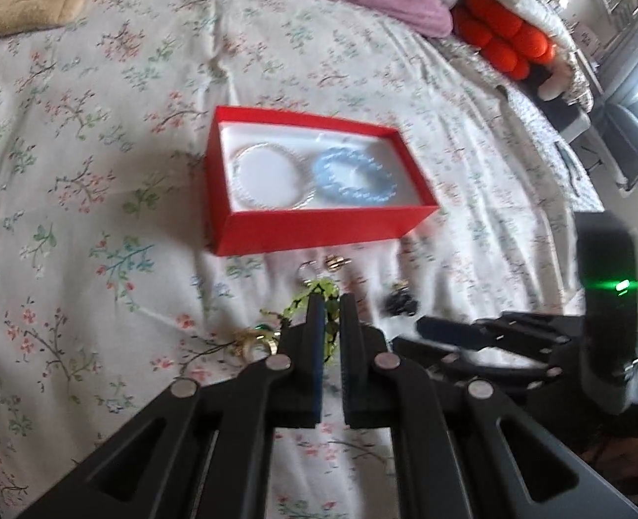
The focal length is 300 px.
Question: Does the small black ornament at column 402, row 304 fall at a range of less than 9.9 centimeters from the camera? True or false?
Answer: False.

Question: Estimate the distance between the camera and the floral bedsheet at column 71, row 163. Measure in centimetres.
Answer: Maybe 17.1 centimeters.

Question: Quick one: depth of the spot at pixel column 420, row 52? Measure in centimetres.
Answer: That's 45.1 centimeters.

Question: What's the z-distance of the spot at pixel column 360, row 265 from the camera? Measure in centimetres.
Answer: 25.2 centimeters or so.

